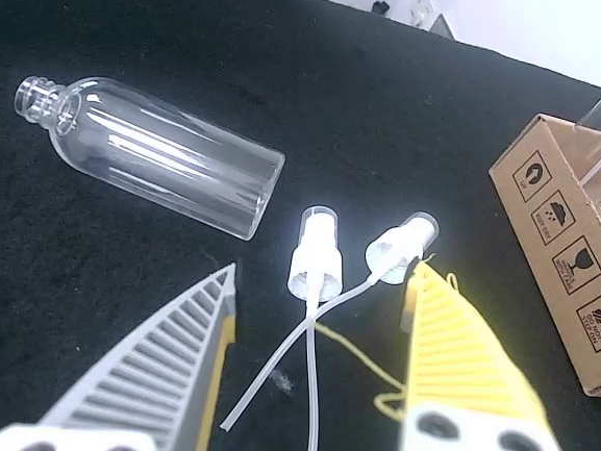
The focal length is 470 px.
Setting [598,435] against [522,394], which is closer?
[522,394]

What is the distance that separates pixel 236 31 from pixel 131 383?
30.6cm

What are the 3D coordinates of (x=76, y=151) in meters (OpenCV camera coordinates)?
(-0.100, -0.033, 0.210)

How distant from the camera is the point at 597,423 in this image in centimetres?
23.1

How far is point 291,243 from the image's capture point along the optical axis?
9.32 inches

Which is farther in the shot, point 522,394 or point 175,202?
point 175,202

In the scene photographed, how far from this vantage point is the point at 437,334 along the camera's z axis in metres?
0.109

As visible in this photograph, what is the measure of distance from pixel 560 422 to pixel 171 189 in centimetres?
20.8

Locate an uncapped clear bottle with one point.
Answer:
(152, 155)

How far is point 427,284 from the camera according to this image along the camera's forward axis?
127 mm

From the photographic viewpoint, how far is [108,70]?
27.0 cm

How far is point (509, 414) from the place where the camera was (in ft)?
0.275

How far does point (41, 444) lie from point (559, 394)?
23.9 centimetres

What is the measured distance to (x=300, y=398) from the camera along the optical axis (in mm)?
191

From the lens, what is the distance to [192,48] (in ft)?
1.010

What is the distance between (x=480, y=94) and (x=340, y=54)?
0.413 ft

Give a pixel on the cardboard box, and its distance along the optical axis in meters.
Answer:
[589, 250], 0.244 meters

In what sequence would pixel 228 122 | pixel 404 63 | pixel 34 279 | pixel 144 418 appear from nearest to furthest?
pixel 144 418 < pixel 34 279 < pixel 228 122 < pixel 404 63

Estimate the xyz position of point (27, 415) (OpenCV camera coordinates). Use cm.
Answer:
(-9.0, 6.3, 15.8)
